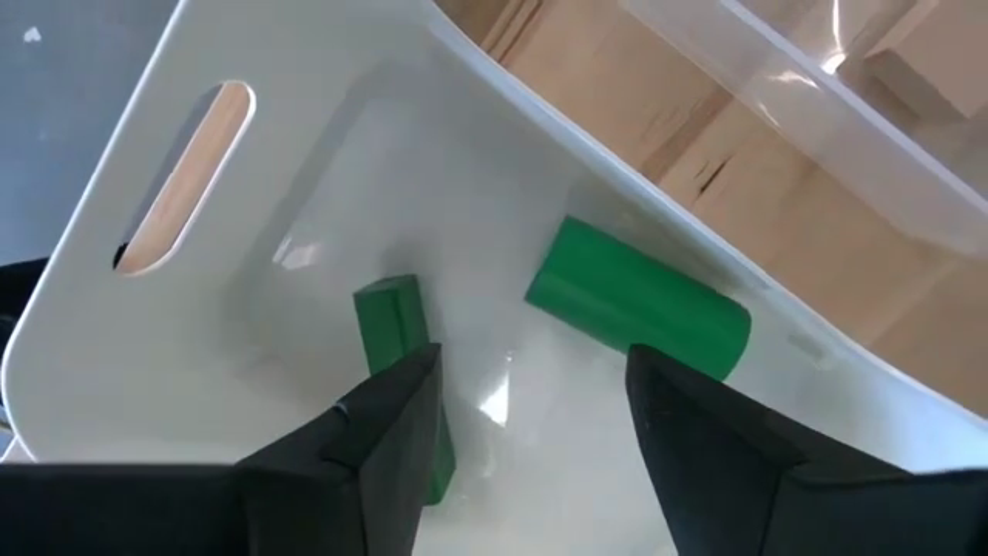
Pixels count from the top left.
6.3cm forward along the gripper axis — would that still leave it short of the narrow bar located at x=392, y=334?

No

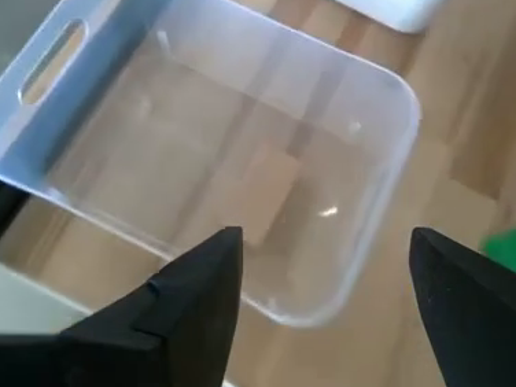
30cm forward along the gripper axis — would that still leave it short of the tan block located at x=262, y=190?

No

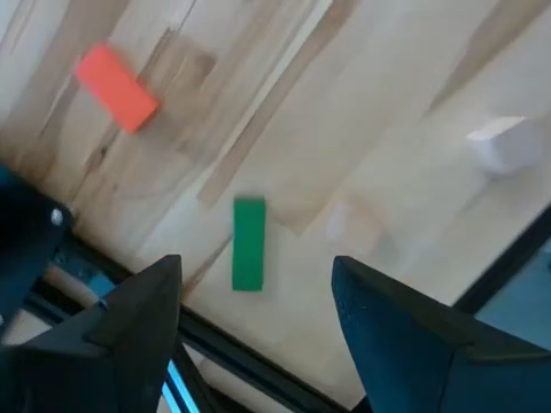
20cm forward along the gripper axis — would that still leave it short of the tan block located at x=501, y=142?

No

